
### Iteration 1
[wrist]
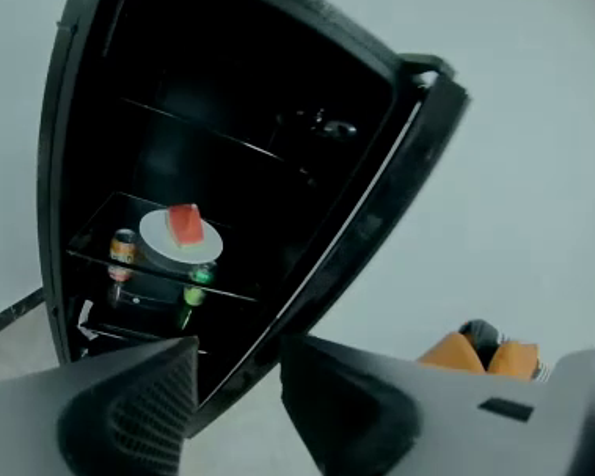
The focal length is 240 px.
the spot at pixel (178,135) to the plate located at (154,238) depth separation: 8 centimeters
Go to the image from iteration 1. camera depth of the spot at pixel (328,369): 7 centimeters

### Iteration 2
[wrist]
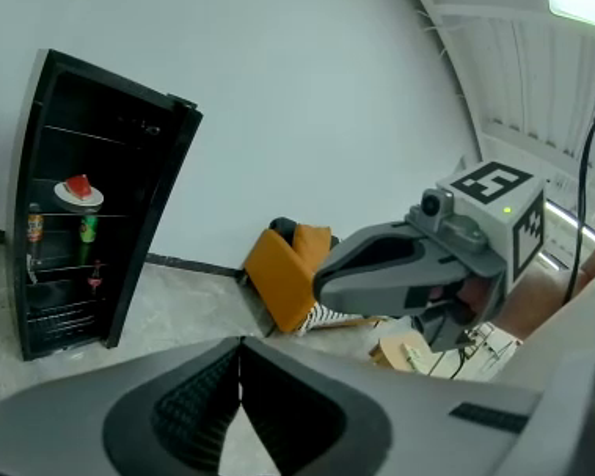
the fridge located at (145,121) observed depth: 54 centimeters
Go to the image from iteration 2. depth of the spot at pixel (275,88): 121 centimeters
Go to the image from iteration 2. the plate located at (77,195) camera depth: 50 centimeters
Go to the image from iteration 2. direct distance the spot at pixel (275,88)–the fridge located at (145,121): 91 centimeters
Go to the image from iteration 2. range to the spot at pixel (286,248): 163 centimeters
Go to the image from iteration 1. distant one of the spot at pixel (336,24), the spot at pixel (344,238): the spot at pixel (344,238)
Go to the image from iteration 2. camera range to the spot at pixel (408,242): 23 centimeters
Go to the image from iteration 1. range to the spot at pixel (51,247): 20 centimeters
